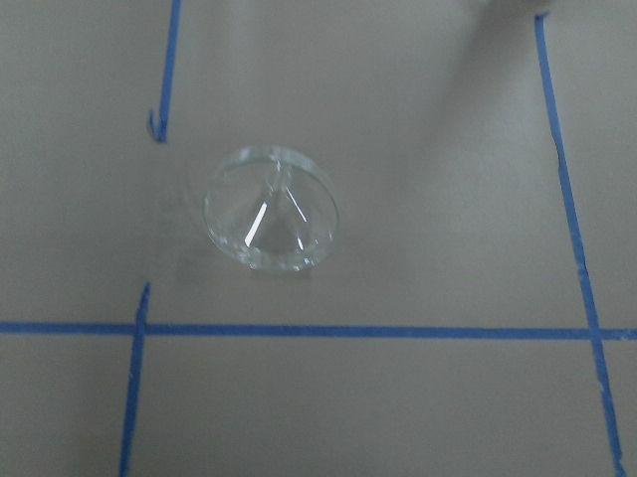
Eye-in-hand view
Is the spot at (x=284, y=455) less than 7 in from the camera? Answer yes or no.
no
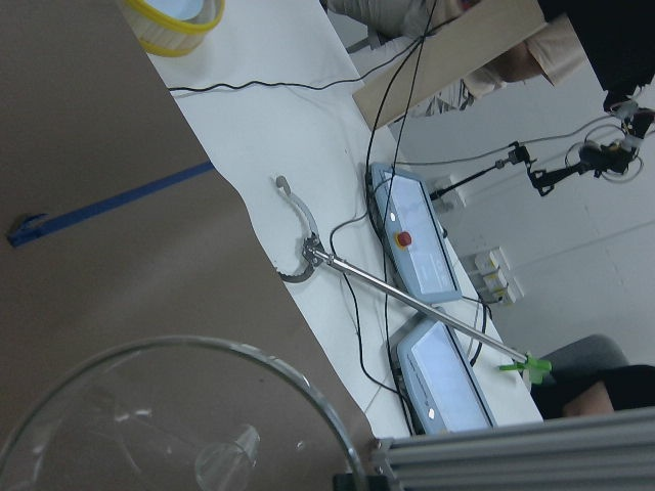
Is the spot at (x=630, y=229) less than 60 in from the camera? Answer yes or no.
no
